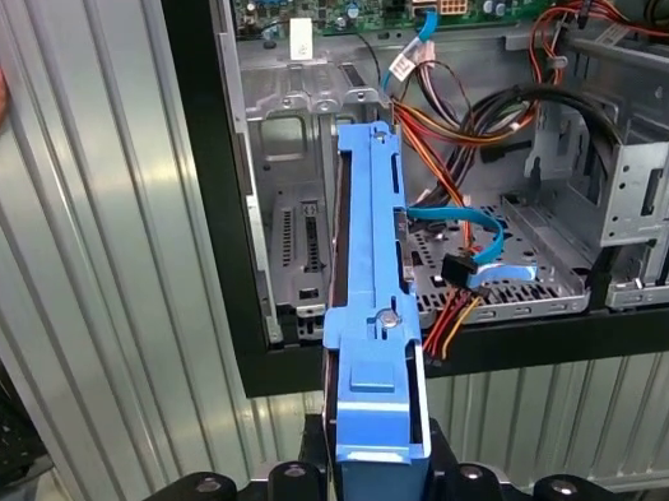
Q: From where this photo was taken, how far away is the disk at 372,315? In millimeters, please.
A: About 138 mm from the camera.
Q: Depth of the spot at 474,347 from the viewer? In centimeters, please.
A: Roughly 30.5 cm.
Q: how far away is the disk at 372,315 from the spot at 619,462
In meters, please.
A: They're about 0.675 m apart.
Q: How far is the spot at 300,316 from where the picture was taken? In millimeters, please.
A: The camera is 302 mm from the spot at 300,316.
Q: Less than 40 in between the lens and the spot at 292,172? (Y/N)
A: Y.
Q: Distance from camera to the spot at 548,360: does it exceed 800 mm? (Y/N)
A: N.
